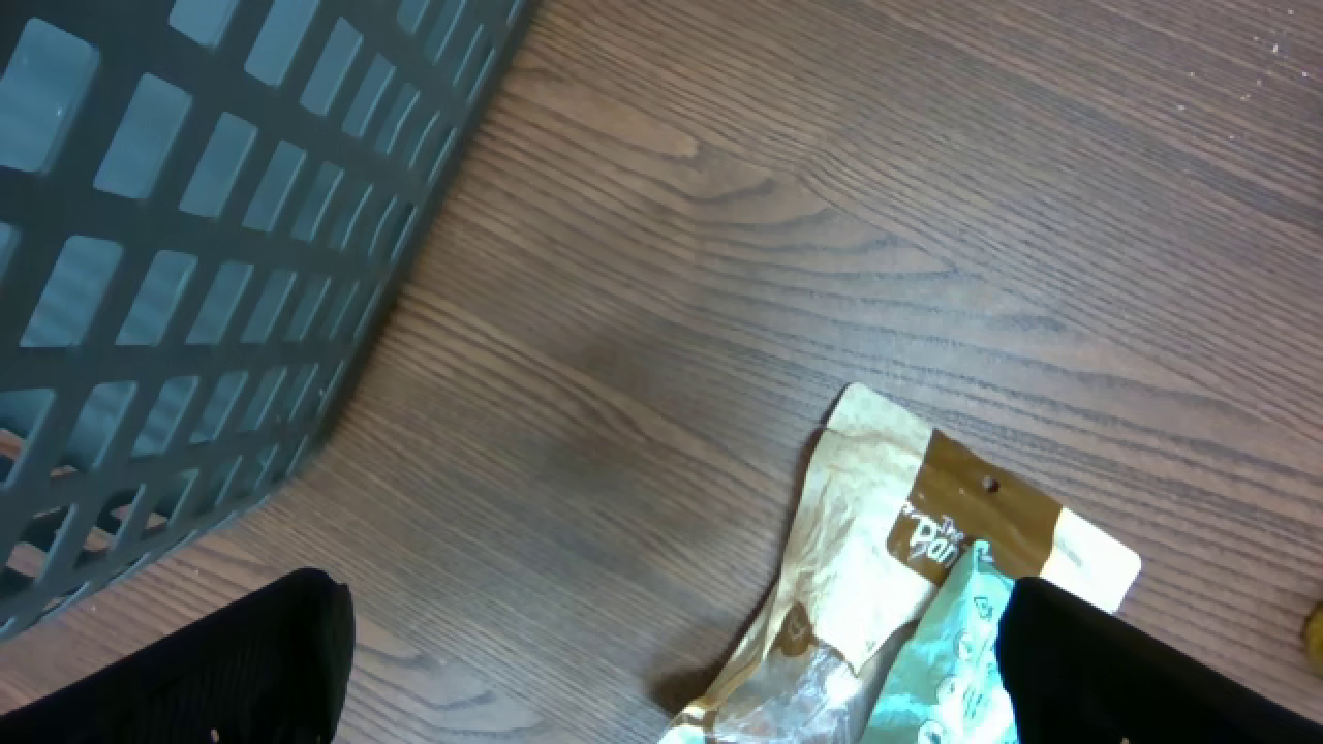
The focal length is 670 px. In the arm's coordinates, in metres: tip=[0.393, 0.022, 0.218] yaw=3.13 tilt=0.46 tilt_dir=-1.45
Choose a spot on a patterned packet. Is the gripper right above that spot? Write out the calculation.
Patterned packet: pixel (902, 499)
Spot straight below the gripper: (691, 444)
Error right in the image ≈ 0.095 m
Error up in the image ≈ -0.021 m
Image right, in the arm's axes = (cos(yaw), sin(yaw)) = (cos(3.13), sin(3.13)) = (-1.000, 0.012)
Image up, in the arm's axes = (-sin(yaw), cos(yaw)) = (-0.012, -1.000)
Move = error right * image right + error up * image up = 0.095 * (-1.000, 0.012) + (-0.021) * (-0.012, -1.000) = (-0.095, 0.022) m
New position = tip + move = (0.393, 0.022) + (-0.095, 0.022) = (0.298, 0.044) m
Length of the move = sqrt((-0.095)^2 + 0.022^2) = 0.098 m
Lined up (within 0.02 m)? 0.098 >= 0.02, so no
